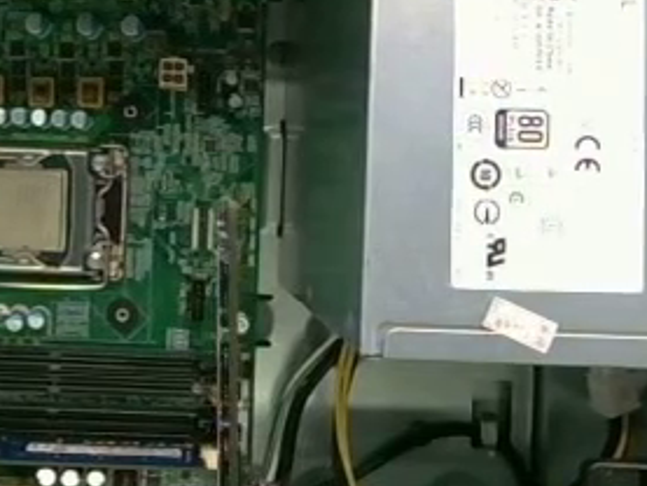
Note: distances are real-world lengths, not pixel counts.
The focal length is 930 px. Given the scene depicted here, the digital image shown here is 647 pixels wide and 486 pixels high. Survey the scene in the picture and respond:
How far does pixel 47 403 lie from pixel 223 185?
10.1 cm

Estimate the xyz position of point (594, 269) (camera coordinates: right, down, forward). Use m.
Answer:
(0.058, 0.005, 0.217)

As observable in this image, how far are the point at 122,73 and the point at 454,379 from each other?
171mm

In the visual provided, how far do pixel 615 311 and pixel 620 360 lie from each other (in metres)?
0.011

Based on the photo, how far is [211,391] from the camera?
0.333 m

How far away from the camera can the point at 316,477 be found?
0.363m

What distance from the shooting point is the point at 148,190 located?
33.7 centimetres

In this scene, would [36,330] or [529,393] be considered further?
[529,393]

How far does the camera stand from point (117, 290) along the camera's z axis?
1.108 ft

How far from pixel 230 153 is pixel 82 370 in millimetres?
96

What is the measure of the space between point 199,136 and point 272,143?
0.028 m

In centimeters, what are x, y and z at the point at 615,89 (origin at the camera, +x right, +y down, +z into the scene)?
(6.4, -3.4, 21.6)

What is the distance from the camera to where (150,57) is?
33.5cm

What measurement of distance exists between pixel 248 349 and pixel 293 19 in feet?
0.404

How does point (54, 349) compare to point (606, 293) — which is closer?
point (606, 293)

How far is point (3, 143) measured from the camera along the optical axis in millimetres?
325

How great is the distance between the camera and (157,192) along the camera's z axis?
33.8 cm

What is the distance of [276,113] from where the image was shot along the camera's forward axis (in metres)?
0.352

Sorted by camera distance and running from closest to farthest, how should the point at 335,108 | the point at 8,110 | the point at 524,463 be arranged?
1. the point at 335,108
2. the point at 8,110
3. the point at 524,463

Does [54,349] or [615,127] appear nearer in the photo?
[615,127]

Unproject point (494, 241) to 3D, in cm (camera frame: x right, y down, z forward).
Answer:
(3.6, -0.1, 21.3)

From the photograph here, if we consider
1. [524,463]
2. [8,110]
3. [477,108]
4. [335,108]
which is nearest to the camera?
[477,108]

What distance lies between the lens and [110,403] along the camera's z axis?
1.099 feet
